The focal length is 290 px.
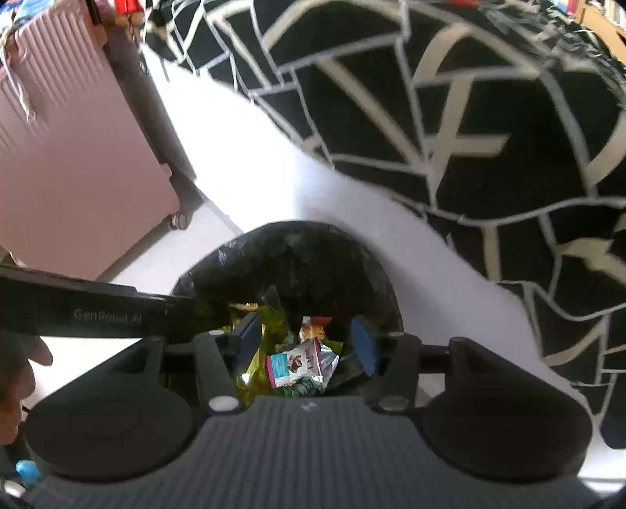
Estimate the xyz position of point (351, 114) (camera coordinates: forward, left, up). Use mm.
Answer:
(174, -27, 88)

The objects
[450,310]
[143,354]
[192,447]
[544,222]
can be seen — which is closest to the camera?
[192,447]

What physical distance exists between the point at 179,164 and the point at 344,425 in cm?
96.0

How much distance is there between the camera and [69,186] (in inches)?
20.30

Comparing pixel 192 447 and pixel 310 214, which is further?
pixel 310 214

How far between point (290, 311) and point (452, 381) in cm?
43.5

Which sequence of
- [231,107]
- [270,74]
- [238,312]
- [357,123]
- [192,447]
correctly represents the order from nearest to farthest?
1. [192,447]
2. [357,123]
3. [270,74]
4. [231,107]
5. [238,312]

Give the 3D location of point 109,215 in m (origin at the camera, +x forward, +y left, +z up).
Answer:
(0.663, 0.556, 0.096)

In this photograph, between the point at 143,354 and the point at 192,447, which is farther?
the point at 143,354

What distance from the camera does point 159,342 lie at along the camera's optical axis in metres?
0.081

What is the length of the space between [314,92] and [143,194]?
2.336 feet

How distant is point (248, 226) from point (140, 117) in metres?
0.418

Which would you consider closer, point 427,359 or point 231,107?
point 427,359

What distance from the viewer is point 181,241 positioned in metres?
0.858

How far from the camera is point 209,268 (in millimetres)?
362

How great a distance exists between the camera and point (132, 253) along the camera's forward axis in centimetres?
84.2

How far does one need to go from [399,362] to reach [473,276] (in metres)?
0.210

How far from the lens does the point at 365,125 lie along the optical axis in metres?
0.174

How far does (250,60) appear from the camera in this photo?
0.203 metres

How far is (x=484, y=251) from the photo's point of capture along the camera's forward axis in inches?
6.42

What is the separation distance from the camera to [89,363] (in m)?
0.663

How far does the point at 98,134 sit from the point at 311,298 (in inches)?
23.69

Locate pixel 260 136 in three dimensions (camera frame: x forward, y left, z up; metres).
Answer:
(0.365, 0.067, 0.152)
